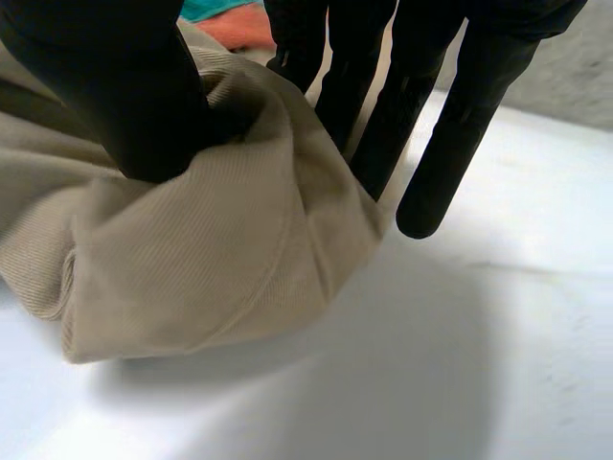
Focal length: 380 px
Depth of point [591, 166] from the viewer (mm)? 319 mm
Figure out the depth difference between point [519, 113] and the closer point [569, 160]
[mm] 217 mm
Checking: how far is point [556, 42] from my camera right now (mm)? 520 mm
